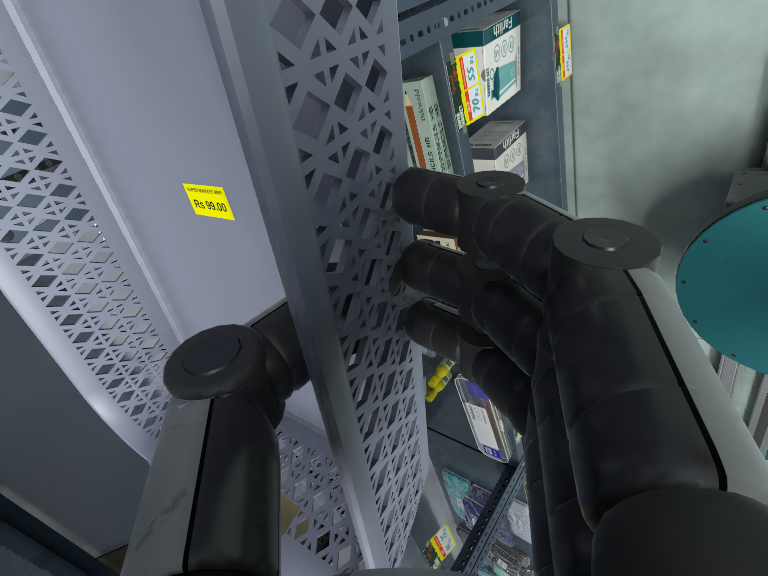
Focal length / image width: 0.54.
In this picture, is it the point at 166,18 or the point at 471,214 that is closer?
the point at 471,214

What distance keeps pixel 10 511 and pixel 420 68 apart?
913 mm

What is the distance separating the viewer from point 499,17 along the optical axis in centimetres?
88.0

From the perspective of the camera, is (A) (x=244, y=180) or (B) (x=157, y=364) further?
(B) (x=157, y=364)

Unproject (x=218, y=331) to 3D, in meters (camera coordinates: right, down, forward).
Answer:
(-0.039, 0.010, 0.099)

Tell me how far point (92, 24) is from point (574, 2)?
1038 millimetres

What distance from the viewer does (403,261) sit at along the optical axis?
128 millimetres

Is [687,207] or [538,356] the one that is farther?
[687,207]

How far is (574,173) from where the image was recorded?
1.138 metres

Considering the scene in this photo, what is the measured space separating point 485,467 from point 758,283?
890 millimetres

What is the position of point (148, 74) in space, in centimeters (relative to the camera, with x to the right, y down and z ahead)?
(-9.6, -8.7, 17.3)

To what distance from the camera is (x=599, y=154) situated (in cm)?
107.0

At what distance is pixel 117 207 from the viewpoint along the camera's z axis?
25.5cm

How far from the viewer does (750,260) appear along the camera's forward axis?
780 mm

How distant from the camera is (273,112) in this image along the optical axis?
0.202 ft

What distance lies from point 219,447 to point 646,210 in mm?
1245

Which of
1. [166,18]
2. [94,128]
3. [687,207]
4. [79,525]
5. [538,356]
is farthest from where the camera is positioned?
[687,207]

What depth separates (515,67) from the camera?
0.955 meters

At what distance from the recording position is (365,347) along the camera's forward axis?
4.42 inches

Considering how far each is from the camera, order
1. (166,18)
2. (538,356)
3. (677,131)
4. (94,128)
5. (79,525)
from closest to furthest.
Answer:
(538,356)
(166,18)
(94,128)
(79,525)
(677,131)

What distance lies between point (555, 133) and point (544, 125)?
0.106 ft

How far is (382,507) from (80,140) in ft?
0.790

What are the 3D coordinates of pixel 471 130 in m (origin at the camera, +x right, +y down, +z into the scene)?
(0.235, -0.422, 1.145)
